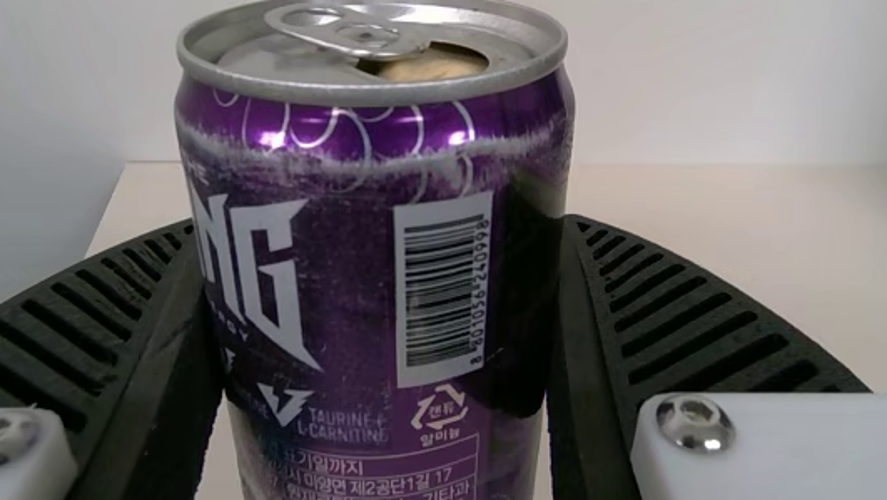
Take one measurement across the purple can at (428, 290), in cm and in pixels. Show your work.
Real span ≈ 5.2 cm
Edge pixels: (206, 290), (555, 290)
Span in the image = 555 - 206 = 349 px
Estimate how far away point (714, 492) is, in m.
0.060
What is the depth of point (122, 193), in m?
0.334
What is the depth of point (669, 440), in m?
0.066
